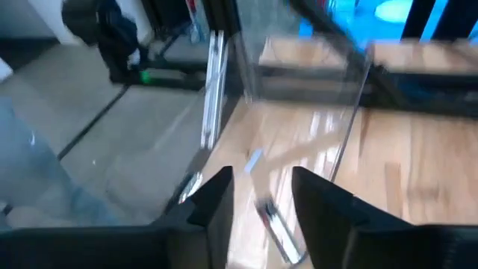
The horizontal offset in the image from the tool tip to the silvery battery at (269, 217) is 1.6 cm to the right.
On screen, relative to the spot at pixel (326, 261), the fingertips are higher.
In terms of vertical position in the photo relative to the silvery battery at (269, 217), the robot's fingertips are further up.
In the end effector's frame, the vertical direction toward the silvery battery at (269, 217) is down.
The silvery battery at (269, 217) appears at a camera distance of 25.5 cm.
